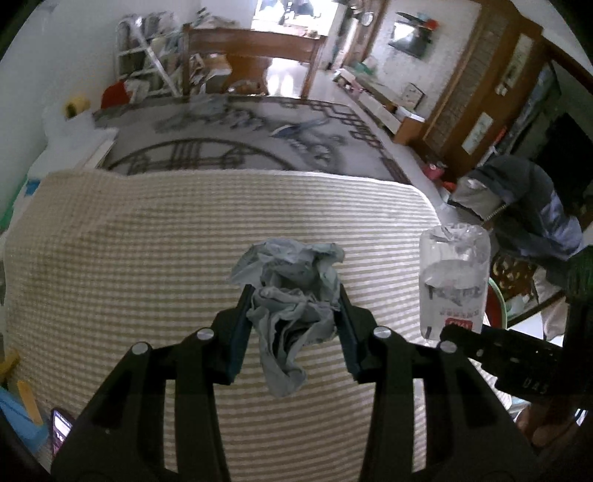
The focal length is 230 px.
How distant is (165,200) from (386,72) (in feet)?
11.962

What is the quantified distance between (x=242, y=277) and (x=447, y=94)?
2.773 metres

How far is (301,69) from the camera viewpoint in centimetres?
359.2

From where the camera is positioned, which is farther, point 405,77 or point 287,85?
point 287,85

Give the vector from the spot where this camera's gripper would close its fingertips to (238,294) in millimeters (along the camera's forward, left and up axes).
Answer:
(101, 59, -31)

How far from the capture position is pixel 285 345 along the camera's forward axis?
0.291ft

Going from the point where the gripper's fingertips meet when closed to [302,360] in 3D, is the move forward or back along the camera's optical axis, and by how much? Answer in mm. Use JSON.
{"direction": "forward", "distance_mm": 73}

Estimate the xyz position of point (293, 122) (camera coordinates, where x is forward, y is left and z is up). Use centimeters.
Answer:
(48.5, 0.4, 25.5)

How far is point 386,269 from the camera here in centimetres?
29.4

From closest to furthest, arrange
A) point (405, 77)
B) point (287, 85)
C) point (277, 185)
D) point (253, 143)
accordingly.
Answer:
point (277, 185) → point (253, 143) → point (405, 77) → point (287, 85)

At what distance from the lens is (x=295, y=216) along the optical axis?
0.312 meters

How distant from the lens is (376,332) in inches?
2.96

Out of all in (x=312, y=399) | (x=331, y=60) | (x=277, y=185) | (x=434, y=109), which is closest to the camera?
(x=312, y=399)

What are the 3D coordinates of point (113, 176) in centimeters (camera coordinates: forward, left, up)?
(27.0, 28.9, 9.0)

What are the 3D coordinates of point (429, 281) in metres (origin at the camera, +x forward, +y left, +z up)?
(0.142, -0.097, -0.036)

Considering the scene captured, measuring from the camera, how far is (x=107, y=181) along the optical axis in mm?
259

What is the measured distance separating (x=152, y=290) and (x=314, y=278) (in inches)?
7.92

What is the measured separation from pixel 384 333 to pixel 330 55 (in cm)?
525.0

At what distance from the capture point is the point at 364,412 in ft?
0.582

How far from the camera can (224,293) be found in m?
0.228

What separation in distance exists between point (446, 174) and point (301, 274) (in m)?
2.623

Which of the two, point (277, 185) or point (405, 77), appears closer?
point (277, 185)

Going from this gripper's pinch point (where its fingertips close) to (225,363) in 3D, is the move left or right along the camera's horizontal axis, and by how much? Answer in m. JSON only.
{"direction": "left", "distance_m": 0.023}

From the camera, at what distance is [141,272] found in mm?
214

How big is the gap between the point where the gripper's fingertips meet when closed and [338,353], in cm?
13.5

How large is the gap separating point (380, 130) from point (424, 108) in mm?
675
